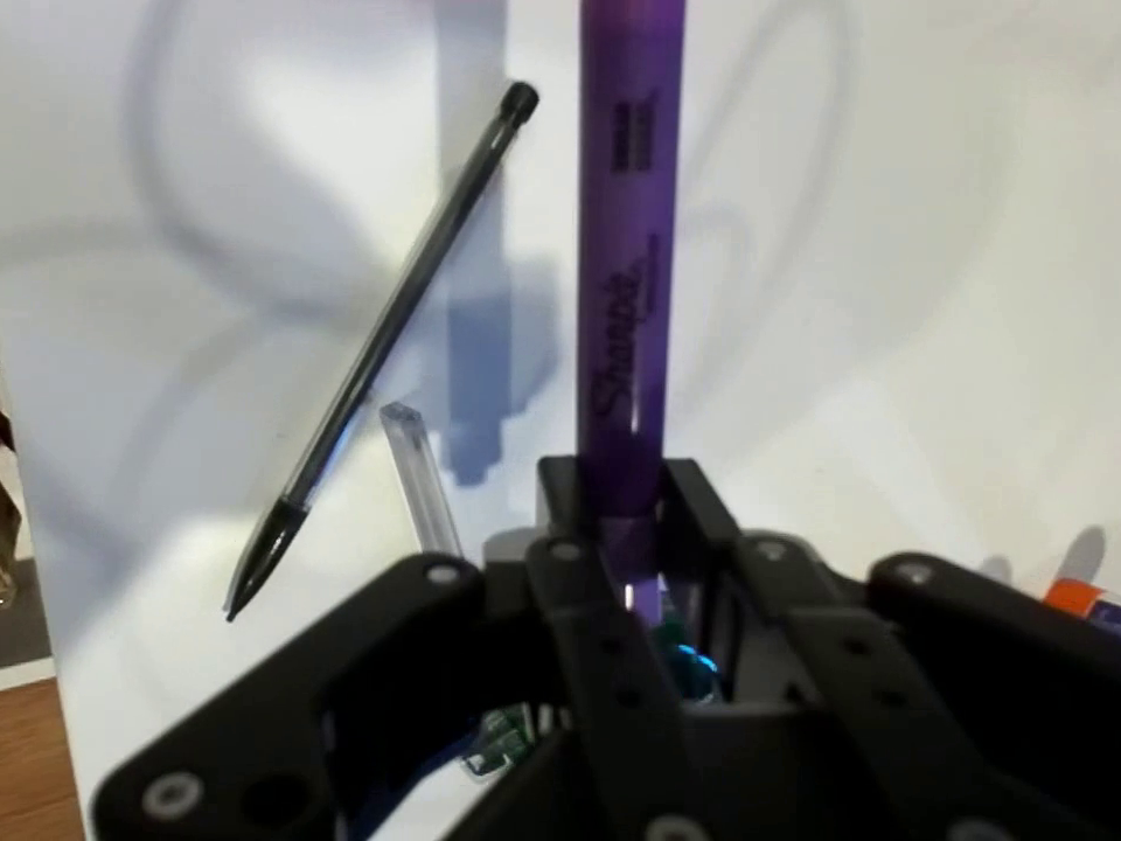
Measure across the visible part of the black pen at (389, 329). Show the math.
Real size ≈ 14.7 cm
Edges: (227, 619), (527, 83)
Size in pixels = sqrt((527 - 227)^2 + (619 - 83)^2) = 614 px
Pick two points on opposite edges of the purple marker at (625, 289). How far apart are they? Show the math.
Real size ≈ 1.6 cm
Edges: (579, 287), (670, 291)
Size in pixels = sqrt((670 - 579)^2 + (291 - 287)^2) = 91 px
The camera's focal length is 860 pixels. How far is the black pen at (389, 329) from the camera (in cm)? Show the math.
Distance = focal length * real size / size in pixels = 860 * 14.7 / 614 = 20.6 cm
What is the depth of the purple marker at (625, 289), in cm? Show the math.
Distance = focal length * real size / size in pixels = 860 * 1.6 / 91 = 15.1 cm
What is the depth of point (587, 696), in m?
0.09
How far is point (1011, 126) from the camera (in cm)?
29.0
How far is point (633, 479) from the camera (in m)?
0.16
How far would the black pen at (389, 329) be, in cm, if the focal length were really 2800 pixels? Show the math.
Distance = focal length * real size / size in pixels = 2800 * 14.7 / 614 = 67.0 cm
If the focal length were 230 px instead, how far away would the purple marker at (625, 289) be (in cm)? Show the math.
Distance = focal length * real size / size in pixels = 230 * 1.6 / 91 = 4.0 cm
